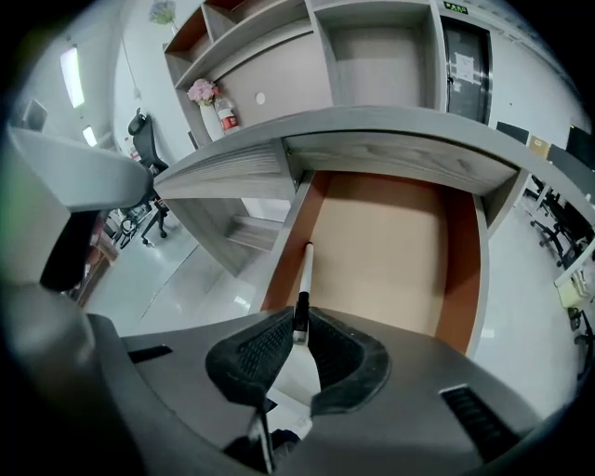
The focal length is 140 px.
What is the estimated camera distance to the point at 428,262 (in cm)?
12.2

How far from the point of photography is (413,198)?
0.150 meters

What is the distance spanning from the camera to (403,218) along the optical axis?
0.486 feet

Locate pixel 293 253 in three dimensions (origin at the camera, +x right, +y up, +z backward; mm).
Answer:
(-8, -15, -145)

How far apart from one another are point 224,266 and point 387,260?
0.851 metres

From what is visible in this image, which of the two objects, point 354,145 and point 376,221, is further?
point 376,221

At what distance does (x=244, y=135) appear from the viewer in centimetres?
7.2

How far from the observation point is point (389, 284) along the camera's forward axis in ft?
0.430

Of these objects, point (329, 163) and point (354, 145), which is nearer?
point (354, 145)

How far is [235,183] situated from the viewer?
173mm

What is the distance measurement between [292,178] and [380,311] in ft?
0.543

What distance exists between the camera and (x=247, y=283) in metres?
0.838

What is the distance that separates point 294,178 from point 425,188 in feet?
0.576

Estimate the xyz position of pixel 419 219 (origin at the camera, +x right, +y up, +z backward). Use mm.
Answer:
(144, 23, -140)

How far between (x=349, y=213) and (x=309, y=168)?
7.6cm

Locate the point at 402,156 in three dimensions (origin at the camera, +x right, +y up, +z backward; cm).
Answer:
(8.3, 6.7, -9.1)

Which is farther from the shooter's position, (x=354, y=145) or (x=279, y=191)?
(x=279, y=191)

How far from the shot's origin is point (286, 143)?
0.114 m

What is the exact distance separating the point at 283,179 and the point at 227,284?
0.947 meters

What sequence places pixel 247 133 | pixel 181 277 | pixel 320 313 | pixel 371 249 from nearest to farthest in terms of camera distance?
1. pixel 247 133
2. pixel 320 313
3. pixel 371 249
4. pixel 181 277

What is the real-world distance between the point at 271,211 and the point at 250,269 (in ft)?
1.314

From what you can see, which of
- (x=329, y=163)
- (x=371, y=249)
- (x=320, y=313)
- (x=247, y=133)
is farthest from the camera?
(x=371, y=249)

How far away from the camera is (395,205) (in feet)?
0.513
